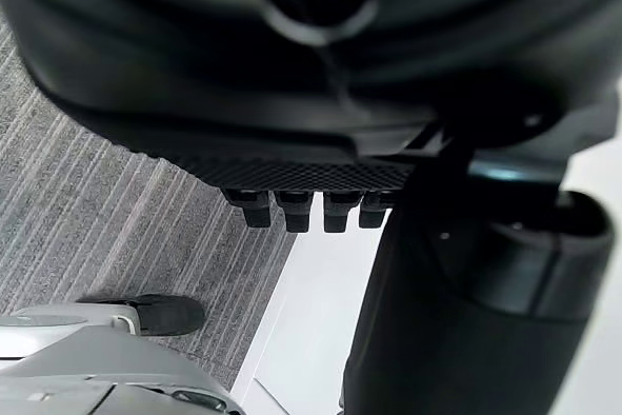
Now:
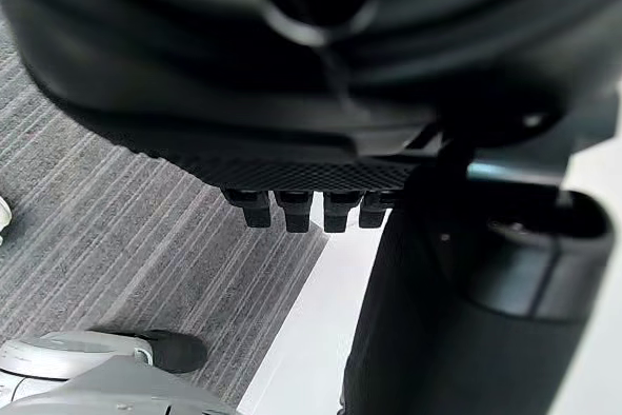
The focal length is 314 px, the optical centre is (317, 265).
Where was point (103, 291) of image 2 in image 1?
[85, 260]
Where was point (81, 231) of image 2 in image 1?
[49, 198]
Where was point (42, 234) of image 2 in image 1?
[9, 206]
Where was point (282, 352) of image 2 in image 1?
[280, 305]
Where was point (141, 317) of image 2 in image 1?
[130, 283]
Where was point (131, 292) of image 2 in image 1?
[114, 258]
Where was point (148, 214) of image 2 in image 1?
[118, 172]
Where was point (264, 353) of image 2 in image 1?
[264, 307]
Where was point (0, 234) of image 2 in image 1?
out of view
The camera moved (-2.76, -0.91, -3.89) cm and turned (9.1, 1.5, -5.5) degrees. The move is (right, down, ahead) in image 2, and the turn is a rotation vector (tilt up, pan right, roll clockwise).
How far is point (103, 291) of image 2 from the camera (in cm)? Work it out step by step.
Same point in image 1: (85, 260)
Lens distortion: small
Without the rotation = (85, 260) rotated by (-9.1, -1.5, 5.5) degrees = (70, 287)
Disparity in x = 70 - 103 = -33 px
Pixels from centre = 70 - 317 = -247 px
Depth = (focal length × move right - pixels from centre × move ahead) / disparity = (314 × (-2.76) - (-247) × (-3.89)) / (-33) = (-866.64 - 960.83) / (-33) = -1827.47 / (-33) = 55.4 cm
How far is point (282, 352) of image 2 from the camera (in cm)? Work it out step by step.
Same point in image 1: (280, 305)
Lens distortion: small
Without the rotation = (280, 305) rotated by (-9.1, -1.5, 5.5) degrees = (264, 353)
Disparity in x = 264 - 282 = -18 px
Pixels from centre = 264 - 317 = -53 px
Depth = (focal length × move right - pixels from centre × move ahead) / disparity = (314 × (-2.76) - (-53) × (-3.89)) / (-18) = (-866.64 - 206.17) / (-18) = -1072.81 / (-18) = 59.6 cm
